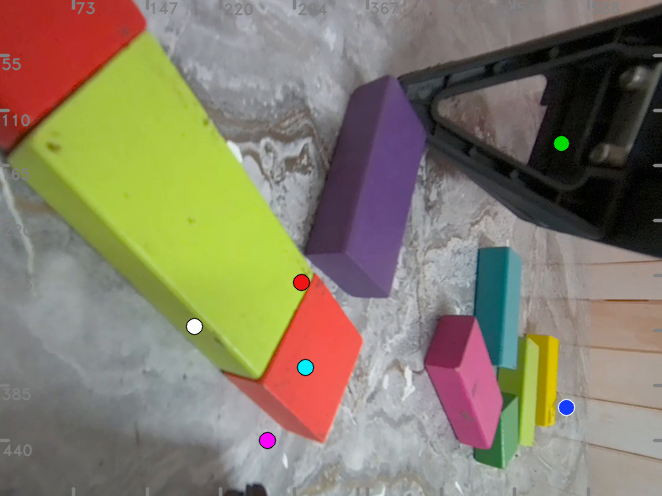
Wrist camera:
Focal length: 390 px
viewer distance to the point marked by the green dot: 158mm
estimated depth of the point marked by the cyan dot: 92mm
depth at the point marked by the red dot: 92mm
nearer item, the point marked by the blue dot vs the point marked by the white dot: the point marked by the white dot
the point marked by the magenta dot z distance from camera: 101mm
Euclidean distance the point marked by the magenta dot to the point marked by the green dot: 137mm
